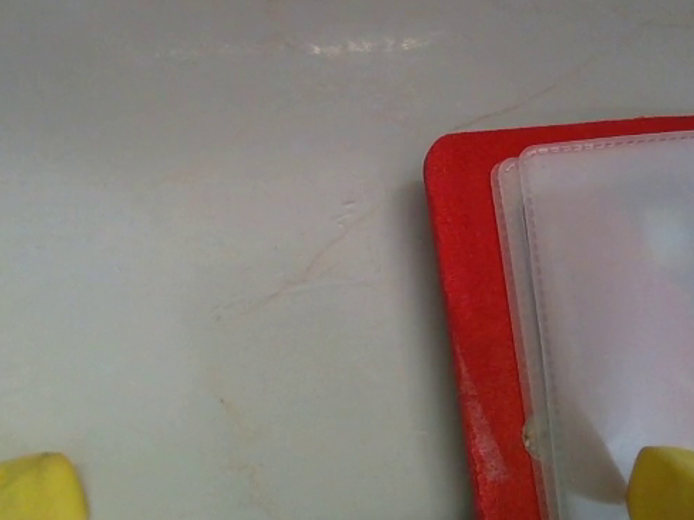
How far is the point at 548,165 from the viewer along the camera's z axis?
10.3 centimetres

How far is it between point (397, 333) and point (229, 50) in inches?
2.42

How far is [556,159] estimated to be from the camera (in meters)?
0.10

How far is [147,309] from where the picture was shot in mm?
97

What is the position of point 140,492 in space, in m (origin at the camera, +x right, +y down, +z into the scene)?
(-0.035, 0.040, 0.094)

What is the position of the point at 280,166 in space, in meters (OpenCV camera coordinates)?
(-0.012, -0.017, 0.104)

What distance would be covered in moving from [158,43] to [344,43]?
0.114 feet

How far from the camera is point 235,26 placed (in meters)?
0.10

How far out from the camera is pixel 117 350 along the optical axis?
96mm

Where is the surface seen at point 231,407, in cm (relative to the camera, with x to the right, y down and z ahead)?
(-2.0, 2.6, 9.8)

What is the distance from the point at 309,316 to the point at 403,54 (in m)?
0.05

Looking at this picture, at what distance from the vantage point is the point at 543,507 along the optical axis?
9.8 cm

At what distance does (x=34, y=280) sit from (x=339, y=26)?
2.87 inches

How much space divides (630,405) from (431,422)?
36mm

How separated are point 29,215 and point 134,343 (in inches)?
1.14

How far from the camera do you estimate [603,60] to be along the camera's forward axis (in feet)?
0.38

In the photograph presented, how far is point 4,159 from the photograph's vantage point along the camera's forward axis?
0.317ft

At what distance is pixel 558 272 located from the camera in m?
0.10

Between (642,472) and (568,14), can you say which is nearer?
(642,472)
